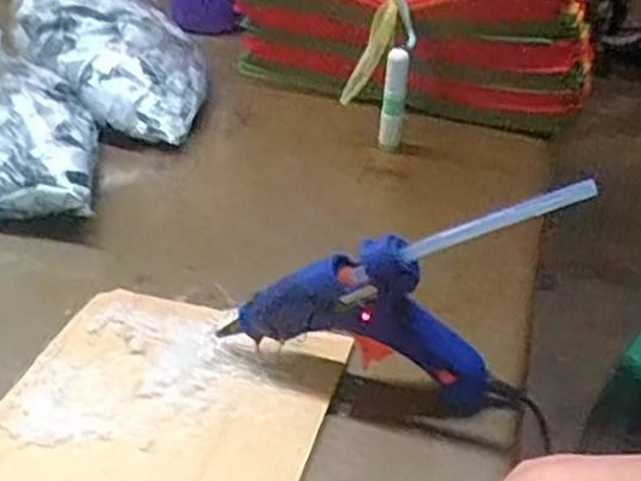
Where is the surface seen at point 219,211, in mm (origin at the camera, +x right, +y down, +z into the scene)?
(-72, -21, 564)

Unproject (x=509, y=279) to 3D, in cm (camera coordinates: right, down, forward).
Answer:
(11.8, 2.5, 48.4)

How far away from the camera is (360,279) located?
0.38 metres

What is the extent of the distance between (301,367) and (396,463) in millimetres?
77

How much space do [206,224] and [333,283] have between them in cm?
17.9

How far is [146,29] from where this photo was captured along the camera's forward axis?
665mm

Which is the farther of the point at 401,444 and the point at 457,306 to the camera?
the point at 457,306

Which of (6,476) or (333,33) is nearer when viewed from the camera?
(6,476)

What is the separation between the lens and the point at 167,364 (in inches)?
17.06

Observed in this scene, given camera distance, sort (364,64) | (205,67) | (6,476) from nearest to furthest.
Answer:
(6,476) → (364,64) → (205,67)

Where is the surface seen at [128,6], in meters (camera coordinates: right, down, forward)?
(-0.167, -0.203, 0.681)

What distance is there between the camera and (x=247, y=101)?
70.3 centimetres

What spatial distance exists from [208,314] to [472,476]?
18.0cm

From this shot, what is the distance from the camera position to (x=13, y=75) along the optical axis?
59.7 centimetres

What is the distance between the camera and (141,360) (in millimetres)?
438

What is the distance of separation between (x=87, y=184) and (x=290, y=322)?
0.20 meters

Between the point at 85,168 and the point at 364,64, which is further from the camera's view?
the point at 364,64

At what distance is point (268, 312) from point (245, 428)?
0.06 meters

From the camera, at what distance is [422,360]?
401 millimetres

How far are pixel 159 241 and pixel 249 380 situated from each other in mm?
147

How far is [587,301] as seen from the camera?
1.69 m

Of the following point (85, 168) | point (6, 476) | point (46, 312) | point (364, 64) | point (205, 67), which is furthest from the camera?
point (205, 67)

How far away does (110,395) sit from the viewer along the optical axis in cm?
41.9
